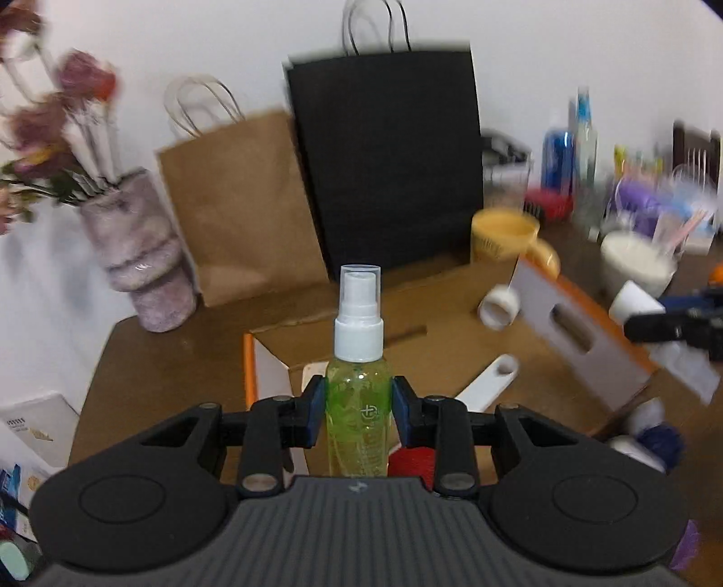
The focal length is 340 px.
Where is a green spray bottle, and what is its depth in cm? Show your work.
Position in the image: (359, 406)
Edges: (326, 370), (390, 370)
Apparent size = 390 - 326 = 64 px
Real size ≈ 2.7 cm
Depth = focal length × real size / apparent size = 340 × 2.7 / 64 = 14.3 cm
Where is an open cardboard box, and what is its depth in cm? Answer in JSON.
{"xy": [451, 343], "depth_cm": 37.4}
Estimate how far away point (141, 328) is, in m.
0.498
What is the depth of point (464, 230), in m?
0.516
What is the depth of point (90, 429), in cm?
32.7
